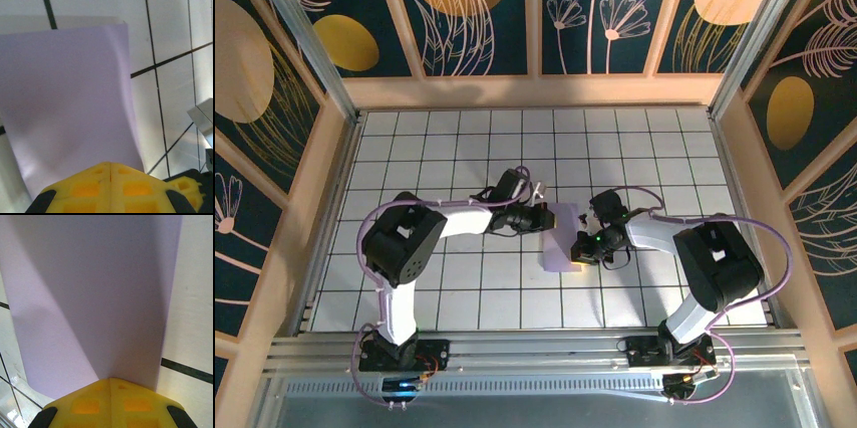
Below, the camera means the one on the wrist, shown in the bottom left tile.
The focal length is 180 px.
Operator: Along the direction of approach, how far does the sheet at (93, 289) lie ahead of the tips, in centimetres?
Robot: 0.6
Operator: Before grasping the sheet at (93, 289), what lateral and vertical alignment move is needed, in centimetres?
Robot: left by 0.8 and up by 5.1
